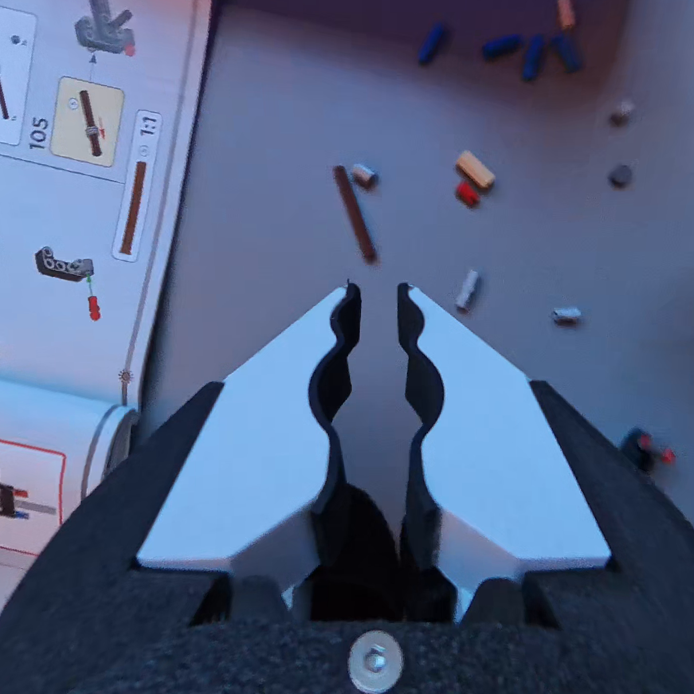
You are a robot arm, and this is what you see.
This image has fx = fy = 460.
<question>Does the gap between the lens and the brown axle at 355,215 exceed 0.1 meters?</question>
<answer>yes</answer>
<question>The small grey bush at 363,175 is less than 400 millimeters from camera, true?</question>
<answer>yes</answer>
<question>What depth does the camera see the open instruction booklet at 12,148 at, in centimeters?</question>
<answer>20.7</answer>
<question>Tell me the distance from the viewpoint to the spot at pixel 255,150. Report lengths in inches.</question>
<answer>7.9</answer>
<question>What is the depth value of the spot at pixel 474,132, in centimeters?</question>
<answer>19.3</answer>
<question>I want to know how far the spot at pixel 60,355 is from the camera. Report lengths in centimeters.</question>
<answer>21.0</answer>
